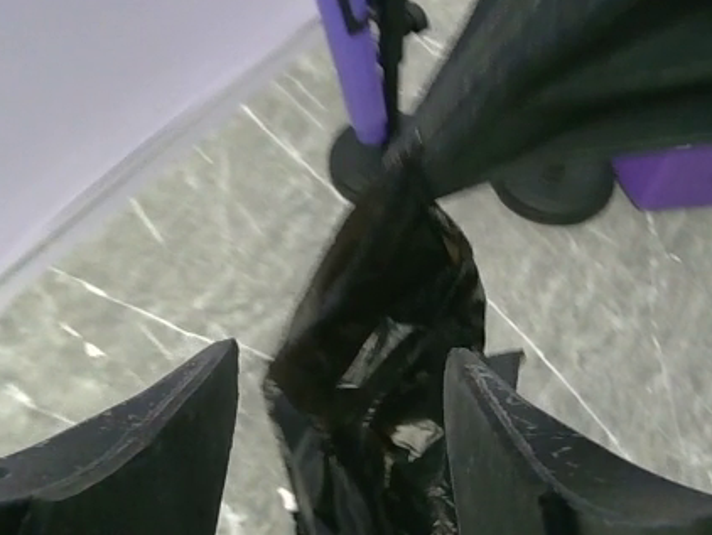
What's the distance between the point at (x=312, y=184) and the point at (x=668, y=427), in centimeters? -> Straight line: 35.3 centimeters.
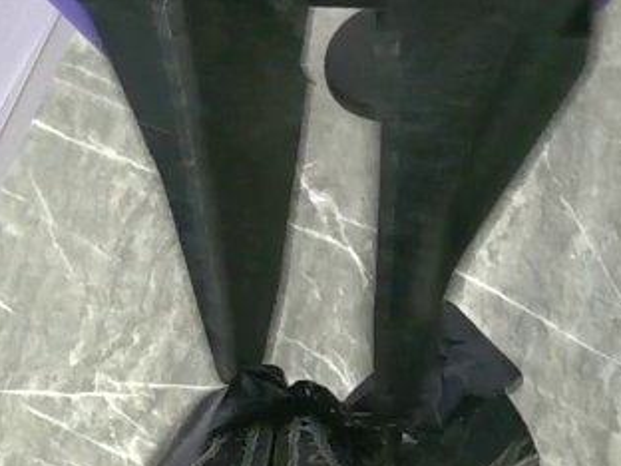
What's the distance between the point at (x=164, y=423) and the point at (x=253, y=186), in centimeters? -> Straight line: 40.9 centimeters.
